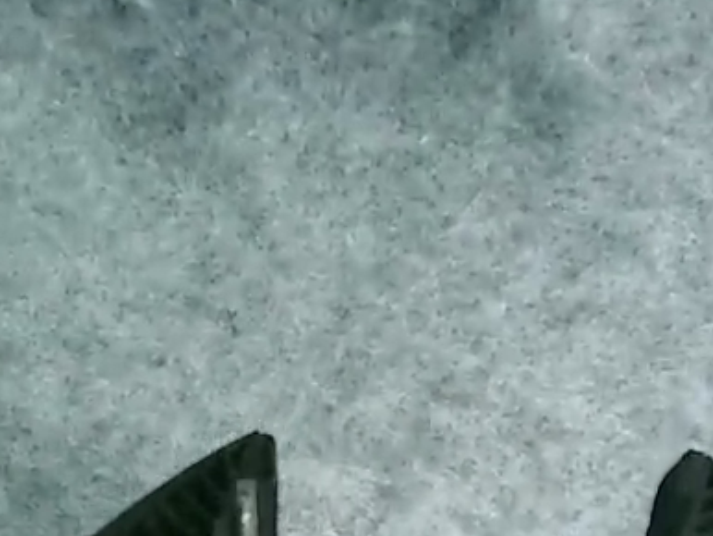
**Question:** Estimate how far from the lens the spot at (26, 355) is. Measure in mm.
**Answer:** Roughly 175mm

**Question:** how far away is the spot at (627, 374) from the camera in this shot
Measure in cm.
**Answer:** Roughly 18.1cm

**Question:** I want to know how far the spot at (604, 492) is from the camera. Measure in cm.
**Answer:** Roughly 18.9cm

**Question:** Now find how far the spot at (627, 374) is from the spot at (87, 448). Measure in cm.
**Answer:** Roughly 11.8cm

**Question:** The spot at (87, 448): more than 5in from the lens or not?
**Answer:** Yes

